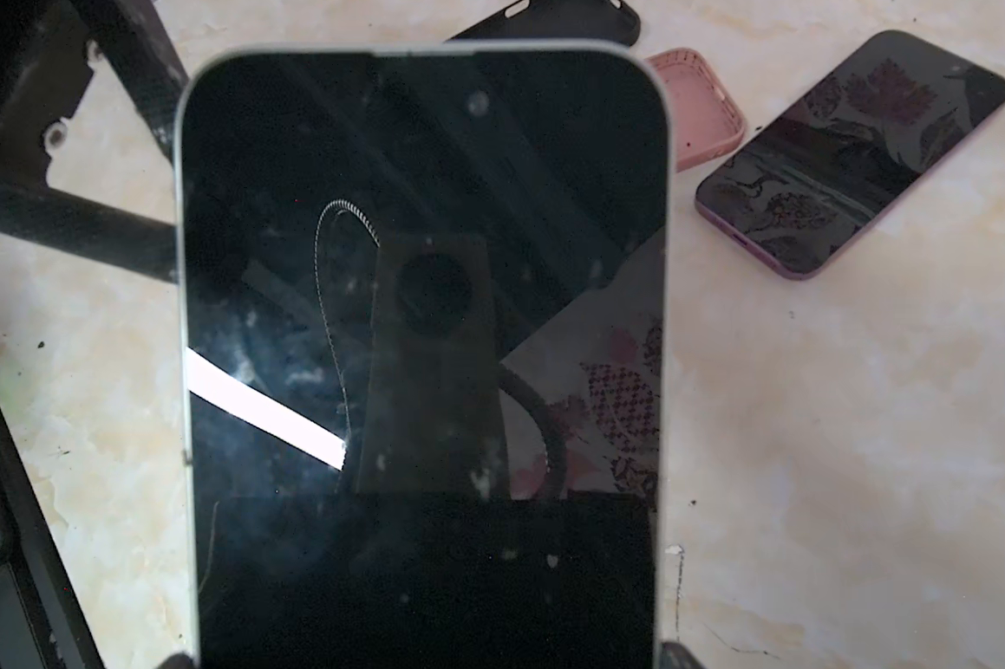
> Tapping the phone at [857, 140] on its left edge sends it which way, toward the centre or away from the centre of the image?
away from the centre
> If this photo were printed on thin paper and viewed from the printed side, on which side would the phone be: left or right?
right
